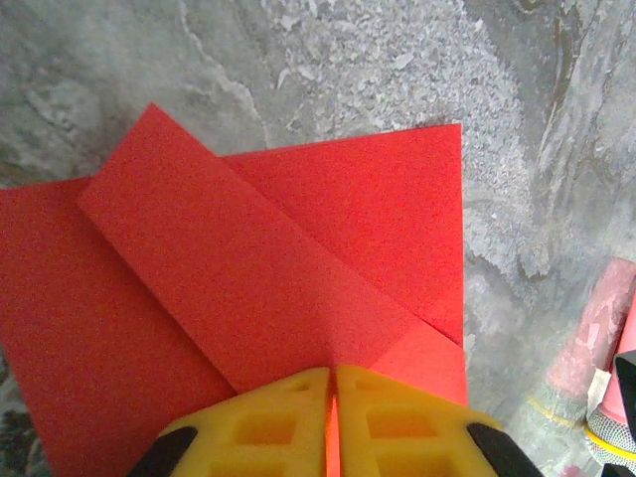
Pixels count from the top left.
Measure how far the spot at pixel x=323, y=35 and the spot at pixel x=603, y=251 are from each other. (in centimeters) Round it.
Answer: The distance separating the spot at pixel x=323, y=35 and the spot at pixel x=603, y=251 is roughly 24 cm.
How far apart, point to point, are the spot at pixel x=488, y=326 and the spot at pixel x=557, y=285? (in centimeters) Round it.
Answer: The segment joining the spot at pixel x=488, y=326 and the spot at pixel x=557, y=285 has a length of 7 cm.
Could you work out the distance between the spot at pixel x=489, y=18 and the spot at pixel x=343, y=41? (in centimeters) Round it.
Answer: The segment joining the spot at pixel x=489, y=18 and the spot at pixel x=343, y=41 has a length of 5 cm.
